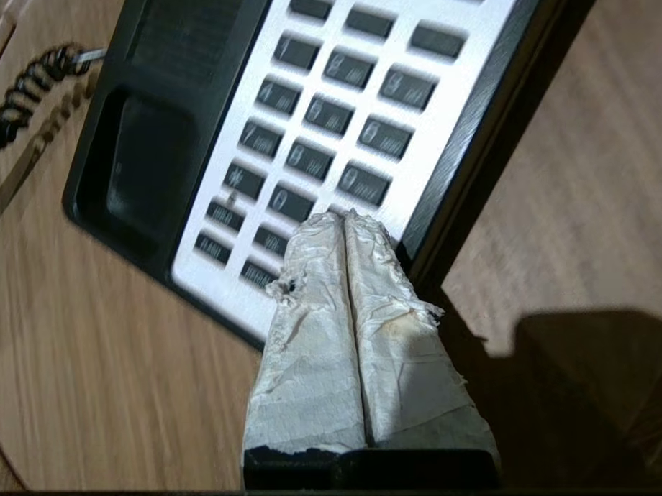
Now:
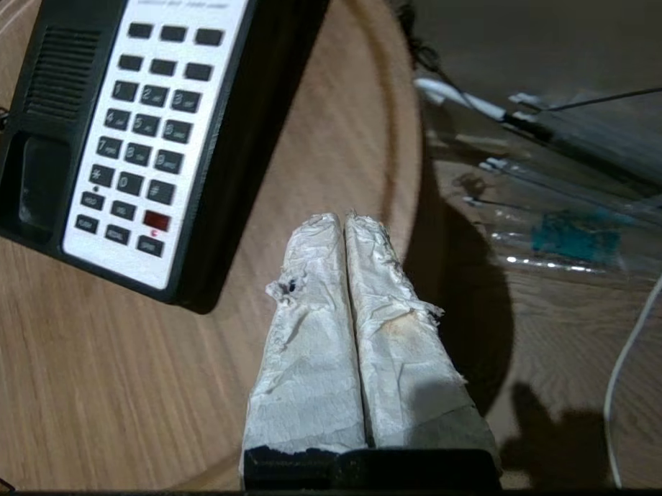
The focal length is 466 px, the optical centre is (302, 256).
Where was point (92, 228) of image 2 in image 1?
[221, 257]
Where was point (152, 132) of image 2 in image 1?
[340, 130]
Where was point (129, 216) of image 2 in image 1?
[284, 254]
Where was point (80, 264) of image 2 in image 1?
[197, 304]
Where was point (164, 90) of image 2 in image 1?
[368, 63]
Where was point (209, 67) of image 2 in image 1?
[458, 36]
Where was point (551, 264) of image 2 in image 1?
out of view
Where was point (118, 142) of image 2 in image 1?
[277, 134]
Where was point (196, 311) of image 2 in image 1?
hidden
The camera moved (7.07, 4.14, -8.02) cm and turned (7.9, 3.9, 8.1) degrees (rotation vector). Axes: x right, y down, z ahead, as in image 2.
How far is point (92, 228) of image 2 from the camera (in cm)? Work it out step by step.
Same point in image 1: (221, 257)
Lens distortion: small
Corrected for the turn = (221, 257) rotated by (-7.9, -3.9, -8.1) degrees = (192, 336)
Parallax in y = 336 - 228 = 108 px
Pixels from centre = 336 - 256 = 80 px
Depth = (focal length · move down - pixels from centre · move ahead) / parallax = (466 · 4.14 - 80 · (-8.02)) / 108 = (1929.24 - (-641.6)) / 108 = 2570.84 / 108 = 23.8 cm
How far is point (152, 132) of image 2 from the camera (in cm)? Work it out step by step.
Same point in image 1: (340, 130)
Lens distortion: small
Corrected for the turn = (340, 130) rotated by (-7.9, -3.9, -8.1) degrees = (295, 195)
Parallax in x = 295 - 152 = 143 px
Pixels from centre = 295 - 302 = -7 px
Depth = (focal length · move right - pixels from centre · move ahead) / parallax = (466 · 7.07 - (-7) · (-8.02)) / 143 = (3294.62 - 56.14) / 143 = 3238.48 / 143 = 22.6 cm
